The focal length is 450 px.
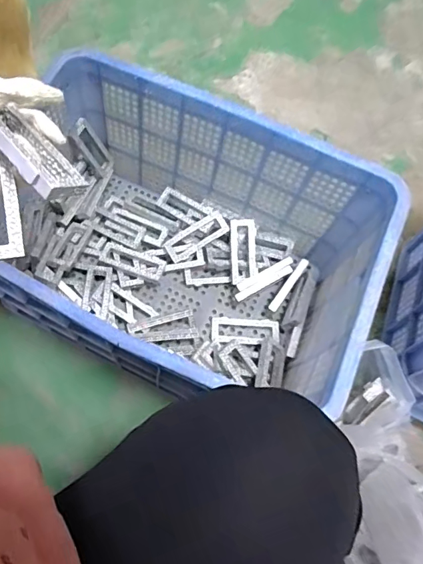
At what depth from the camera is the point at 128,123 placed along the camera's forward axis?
0.716 meters

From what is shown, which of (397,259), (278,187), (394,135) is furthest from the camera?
(394,135)

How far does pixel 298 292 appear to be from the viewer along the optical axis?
804 mm

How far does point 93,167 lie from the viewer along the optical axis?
2.570ft

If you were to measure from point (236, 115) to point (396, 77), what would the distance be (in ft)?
2.036

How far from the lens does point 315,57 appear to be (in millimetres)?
1029

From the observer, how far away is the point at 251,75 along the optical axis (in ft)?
3.286

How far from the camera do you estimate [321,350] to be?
62.6 centimetres

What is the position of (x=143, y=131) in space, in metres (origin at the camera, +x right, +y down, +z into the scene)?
(-0.116, -0.251, 0.722)

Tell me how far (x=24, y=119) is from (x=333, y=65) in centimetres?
88.4

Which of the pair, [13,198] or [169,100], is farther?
[169,100]

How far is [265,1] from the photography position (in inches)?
42.99

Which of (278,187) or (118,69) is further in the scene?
(278,187)

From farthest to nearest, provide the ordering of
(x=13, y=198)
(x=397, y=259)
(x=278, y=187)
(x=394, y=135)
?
1. (x=394, y=135)
2. (x=397, y=259)
3. (x=278, y=187)
4. (x=13, y=198)

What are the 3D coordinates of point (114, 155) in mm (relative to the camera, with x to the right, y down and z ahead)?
(-185, -241, 815)

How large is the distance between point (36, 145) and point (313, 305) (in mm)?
566

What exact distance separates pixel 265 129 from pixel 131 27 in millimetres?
619

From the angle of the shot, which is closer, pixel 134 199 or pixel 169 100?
pixel 169 100

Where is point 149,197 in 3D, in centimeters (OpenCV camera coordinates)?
(-12.2, -16.4, 84.6)

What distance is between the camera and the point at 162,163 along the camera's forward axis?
78.2 cm

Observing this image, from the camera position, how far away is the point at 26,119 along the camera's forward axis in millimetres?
338

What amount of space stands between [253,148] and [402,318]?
0.361m

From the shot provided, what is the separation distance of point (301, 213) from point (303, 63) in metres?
0.478
